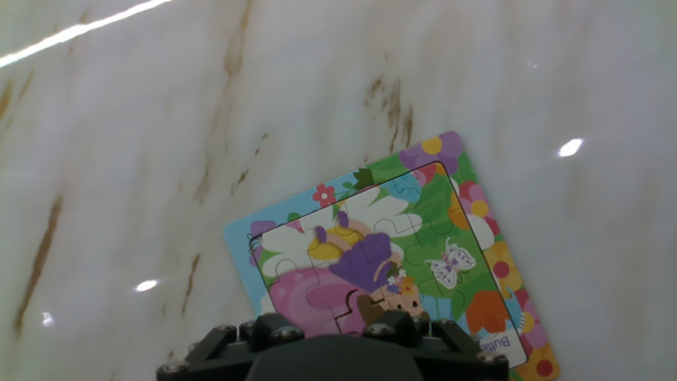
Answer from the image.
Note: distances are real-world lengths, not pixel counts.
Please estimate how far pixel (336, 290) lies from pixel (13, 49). Just about 9.8 in.
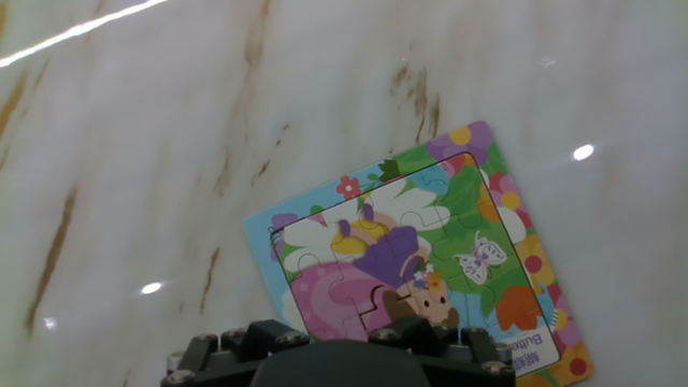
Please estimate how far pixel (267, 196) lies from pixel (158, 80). Just about 3.7 in.
